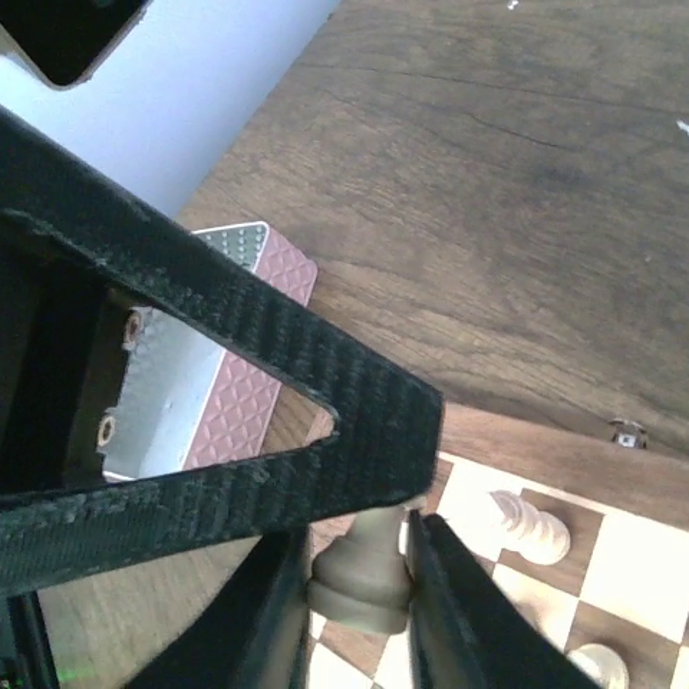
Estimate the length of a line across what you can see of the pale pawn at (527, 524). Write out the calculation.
Physical span ~ 1.4 cm
Edges: (514, 550), (536, 509)
Apparent span = sqrt((536 - 514)**2 + (550 - 509)**2) = 47 px
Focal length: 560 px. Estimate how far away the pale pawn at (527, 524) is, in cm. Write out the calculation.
Distance = focal length * physical span / apparent span = 560 * 1.4 / 47 = 16.7 cm
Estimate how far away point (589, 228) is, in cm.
27.5
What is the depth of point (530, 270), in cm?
28.4
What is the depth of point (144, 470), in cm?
39.6
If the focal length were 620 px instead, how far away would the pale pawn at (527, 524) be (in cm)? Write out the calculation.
Distance = focal length * physical span / apparent span = 620 * 1.4 / 47 = 18.5 cm
